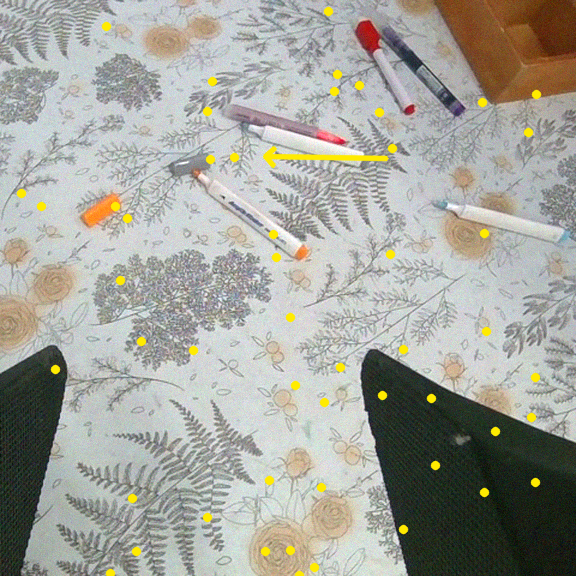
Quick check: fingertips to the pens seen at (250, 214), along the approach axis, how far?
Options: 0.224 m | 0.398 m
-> 0.224 m
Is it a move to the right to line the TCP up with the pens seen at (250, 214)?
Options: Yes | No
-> Yes
